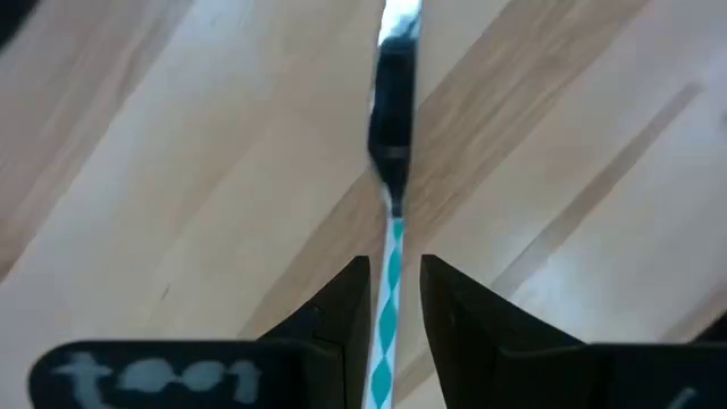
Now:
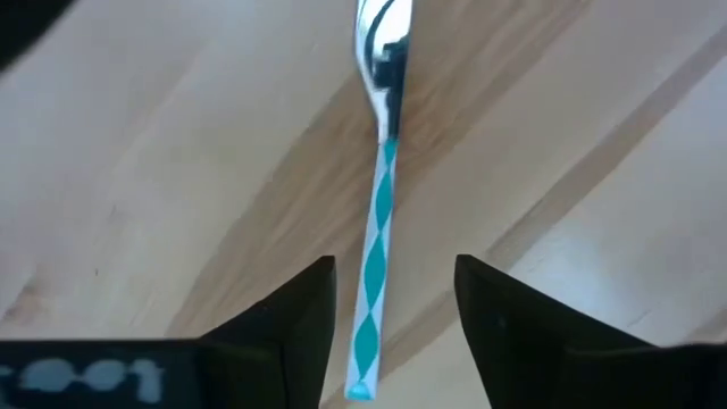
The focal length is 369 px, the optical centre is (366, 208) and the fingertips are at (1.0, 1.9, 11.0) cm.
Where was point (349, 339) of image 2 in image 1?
[367, 378]
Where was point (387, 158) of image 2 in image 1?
[396, 233]
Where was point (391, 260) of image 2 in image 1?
[401, 311]
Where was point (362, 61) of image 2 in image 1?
[372, 158]
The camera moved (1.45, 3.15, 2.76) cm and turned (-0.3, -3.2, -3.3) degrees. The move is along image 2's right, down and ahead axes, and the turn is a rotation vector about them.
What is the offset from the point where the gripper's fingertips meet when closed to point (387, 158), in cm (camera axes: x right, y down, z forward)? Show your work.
In image 1: (396, 233)
Lens distortion: small
With the camera's turn undone = (396, 233) rotated by (0.3, 3.2, 3.3) degrees = (415, 233)
Disparity in y = 233 - 158 = 75 px
Pixels from centre = 233 - 208 = 25 px
Depth = (focal length * move down - pixels from centre * move ahead) / disparity = (369 * 3.15 - 25 * 2.76) / 75 = (1162.35 - 69) / 75 = 1093.35 / 75 = 14.6 cm
Right of the camera = (x - centre x) * depth / focal length = (387 - 366) * 14.6 / 369 = 0.8 cm
Down from the camera = (y - centre y) * depth / focal length = (158 - 208) * 14.6 / 369 = -2.0 cm
Offset = (right, down, depth) - fingertips = (0.8, -2.0, 14.6) - (1.0, 1.9, 11.0) = (-0.2, -3.9, 3.6) cm
Between the fingers? no
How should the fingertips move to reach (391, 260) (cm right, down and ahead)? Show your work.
In image 1: (401, 311)
Lens distortion: small
With the camera's turn undone = (401, 311) rotated by (0.3, 3.2, 3.3) degrees = (416, 312)
Disparity in y = 312 - 260 = 52 px
Pixels from centre = 312 - 208 = 104 px
Depth = (focal length * move down - pixels from centre * move ahead) / disparity = (369 * 3.15 - 104 * 2.76) / 52 = (1162.35 - 287.04) / 52 = 875.31 / 52 = 16.8 cm
Right of the camera = (x - centre x) * depth / focal length = (391 - 366) * 16.8 / 369 = 1.1 cm
Down from the camera = (y - centre y) * depth / focal length = (260 - 208) * 16.8 / 369 = 2.4 cm
Offset = (right, down, depth) - fingertips = (1.1, 2.4, 16.8) - (1.0, 1.9, 11.0) = (0.1, 0.5, 5.8) cm
Between the fingers? no
